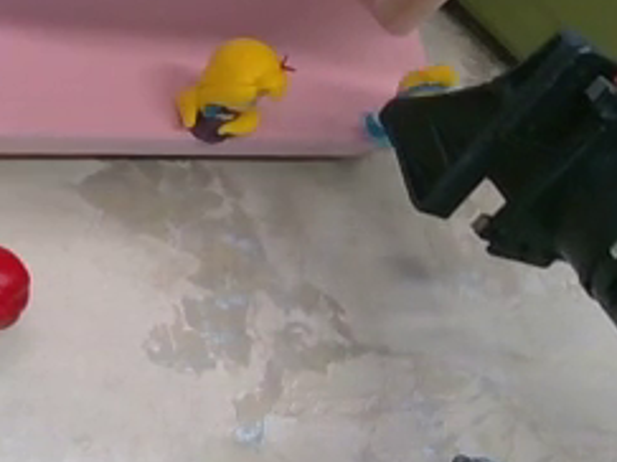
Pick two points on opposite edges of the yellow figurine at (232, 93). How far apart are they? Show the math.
Actual span ≈ 5.7 cm
Endpoints: (196, 138), (270, 47)
Span in pixels = √((270 − 196)² + (138 − 47)²) = 117 px
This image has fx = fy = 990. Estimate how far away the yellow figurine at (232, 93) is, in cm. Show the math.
Depth = focal length × actual span ÷ span in pixels = 990 × 5.7 ÷ 117 = 48.2 cm
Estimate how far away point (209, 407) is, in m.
0.46
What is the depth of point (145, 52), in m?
0.49
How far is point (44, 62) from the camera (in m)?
0.45
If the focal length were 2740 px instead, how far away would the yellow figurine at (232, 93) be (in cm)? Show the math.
Depth = focal length × actual span ÷ span in pixels = 2740 × 5.7 ÷ 117 = 133.5 cm
